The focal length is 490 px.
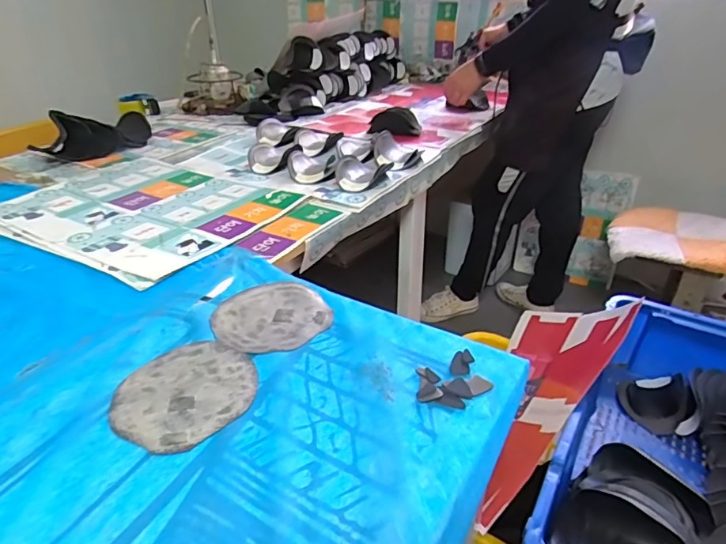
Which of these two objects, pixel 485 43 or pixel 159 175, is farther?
pixel 485 43

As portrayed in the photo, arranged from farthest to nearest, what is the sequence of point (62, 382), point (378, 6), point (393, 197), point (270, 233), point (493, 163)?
point (378, 6), point (493, 163), point (393, 197), point (270, 233), point (62, 382)

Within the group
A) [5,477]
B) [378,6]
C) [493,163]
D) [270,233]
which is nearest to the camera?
[5,477]

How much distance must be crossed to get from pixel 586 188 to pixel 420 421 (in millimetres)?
2084

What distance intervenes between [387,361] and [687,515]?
0.482 m

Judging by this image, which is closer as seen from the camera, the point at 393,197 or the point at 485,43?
the point at 393,197

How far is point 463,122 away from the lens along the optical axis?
5.443 feet

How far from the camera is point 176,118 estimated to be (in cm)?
181.0

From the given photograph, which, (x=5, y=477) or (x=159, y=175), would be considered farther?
(x=159, y=175)

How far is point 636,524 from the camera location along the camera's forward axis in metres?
0.595

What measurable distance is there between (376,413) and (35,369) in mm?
417

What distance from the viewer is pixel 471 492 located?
17.20 inches

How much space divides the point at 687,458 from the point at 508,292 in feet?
4.036

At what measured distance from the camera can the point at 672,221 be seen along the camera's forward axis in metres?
1.828

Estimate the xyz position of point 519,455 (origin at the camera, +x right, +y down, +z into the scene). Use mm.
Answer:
(275, 324, 859)

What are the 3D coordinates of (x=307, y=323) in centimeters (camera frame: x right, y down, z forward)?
(-7.3, 6.8, 64.1)

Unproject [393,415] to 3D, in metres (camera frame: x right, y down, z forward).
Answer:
(0.031, 0.147, 0.499)

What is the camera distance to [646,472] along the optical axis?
2.240 feet

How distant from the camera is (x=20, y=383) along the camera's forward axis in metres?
0.566

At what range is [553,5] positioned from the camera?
4.418 feet

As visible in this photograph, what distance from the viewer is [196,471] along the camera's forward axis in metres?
0.454

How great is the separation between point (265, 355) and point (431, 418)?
214 millimetres

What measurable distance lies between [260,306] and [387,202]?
0.538 meters
